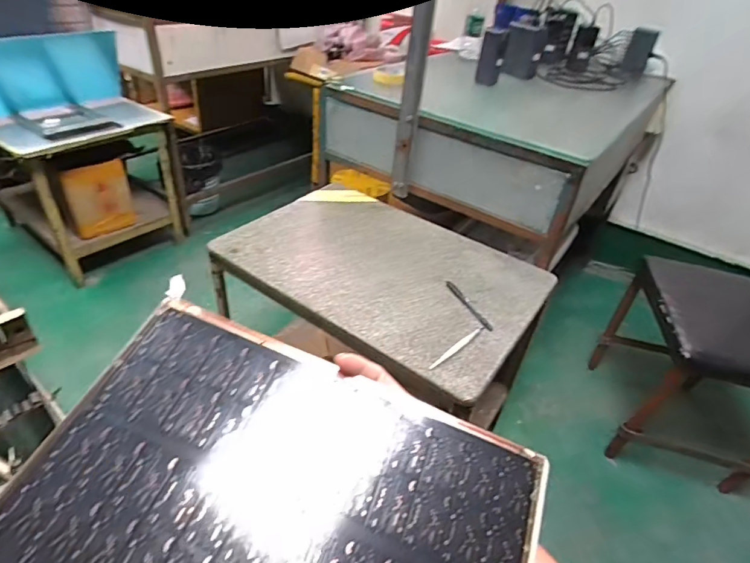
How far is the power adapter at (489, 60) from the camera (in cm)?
112.0
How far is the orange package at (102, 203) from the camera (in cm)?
149.4
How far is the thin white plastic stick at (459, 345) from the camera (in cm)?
74.6
